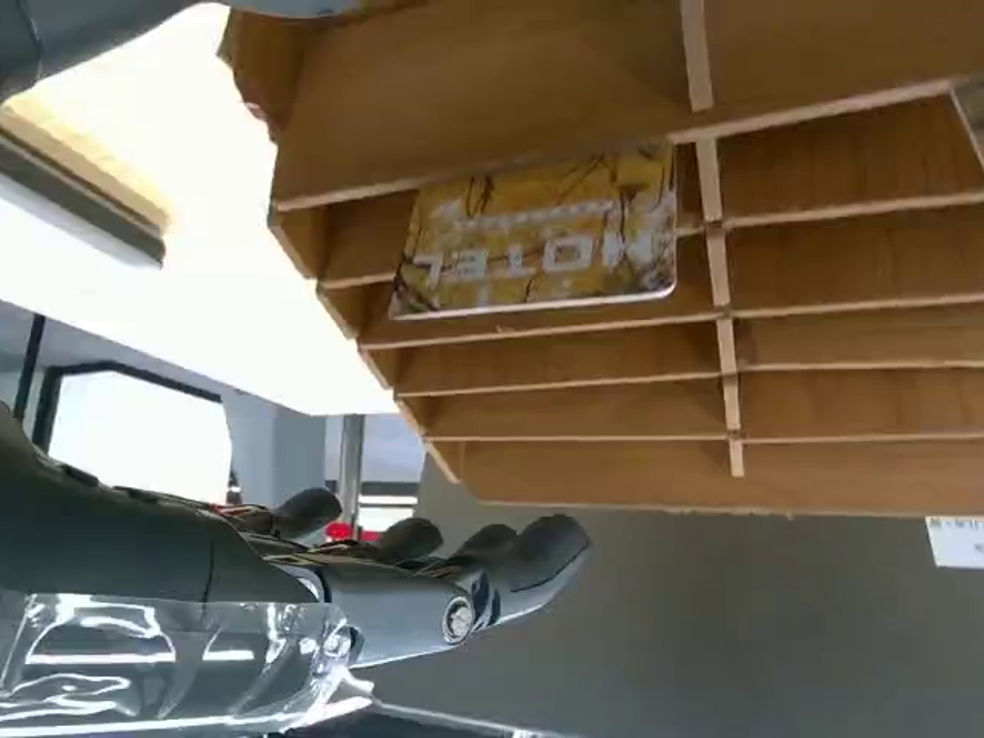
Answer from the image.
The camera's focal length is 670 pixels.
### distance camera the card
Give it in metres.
Around 0.124 meters.

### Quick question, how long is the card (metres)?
Around 0.052 meters.

